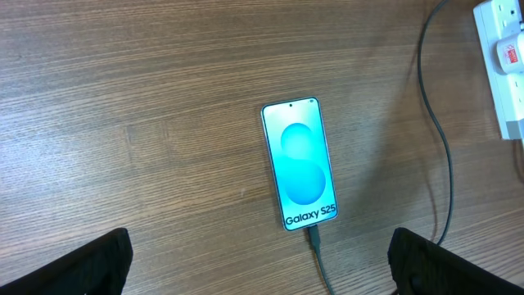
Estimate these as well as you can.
the phone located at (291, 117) left-right relation to gripper: right
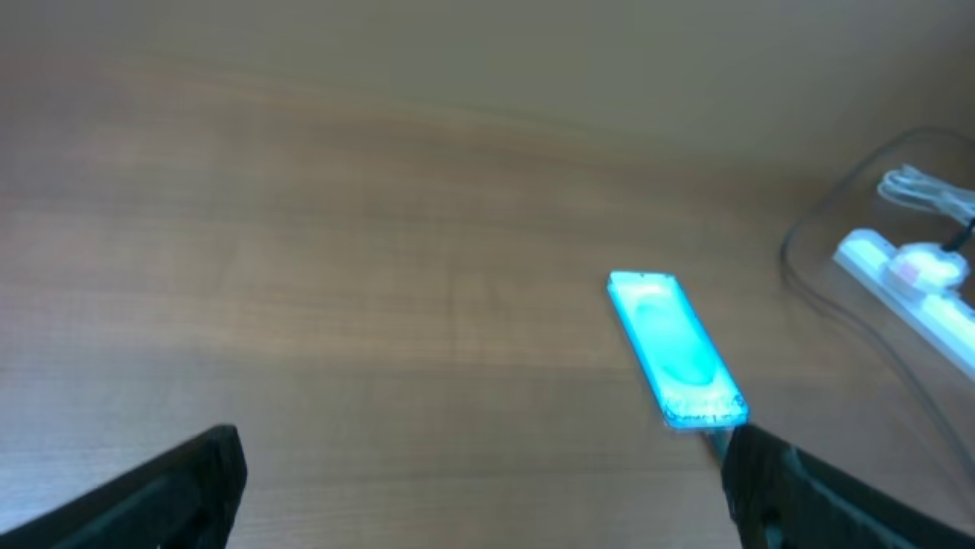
the cyan-screened rectangular phone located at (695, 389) left-right relation to gripper: right
